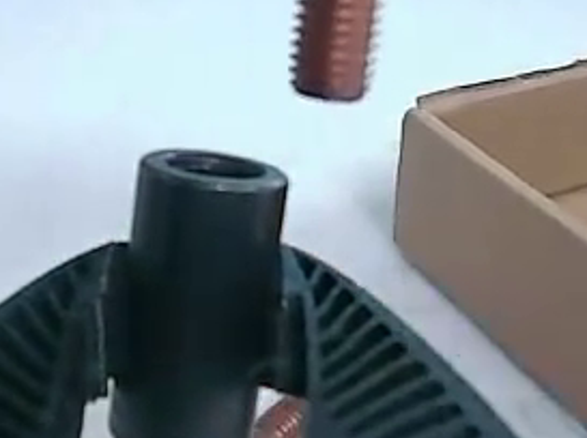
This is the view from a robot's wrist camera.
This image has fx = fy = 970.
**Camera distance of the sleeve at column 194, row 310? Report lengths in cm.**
12.3

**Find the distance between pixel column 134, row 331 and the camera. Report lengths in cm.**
12.7

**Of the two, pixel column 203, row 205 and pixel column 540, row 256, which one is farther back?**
pixel column 540, row 256

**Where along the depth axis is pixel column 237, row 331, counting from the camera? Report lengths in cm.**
12.5

